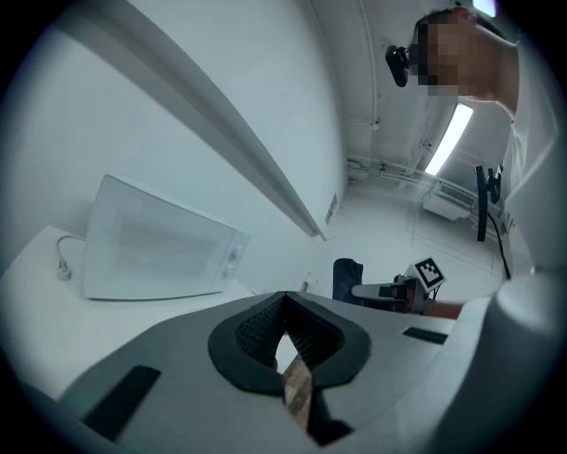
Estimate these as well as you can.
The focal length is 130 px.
Question: Which is the far one, the surface at (281, 143) or the surface at (274, 217)?
Answer: the surface at (274, 217)

Question: Need the closer of the surface at (255, 210) and the surface at (248, 112) to the camera.
Answer: the surface at (248, 112)

Question: How far is it from the surface at (255, 210) over to the surface at (281, 143)?
Answer: 52.2 cm

Question: How far is the surface at (338, 167) from where the picture was taken?
Answer: 202.1 cm

Question: Which of the surface at (297, 129) and the surface at (160, 202) is the camera farther from?
Answer: the surface at (297, 129)

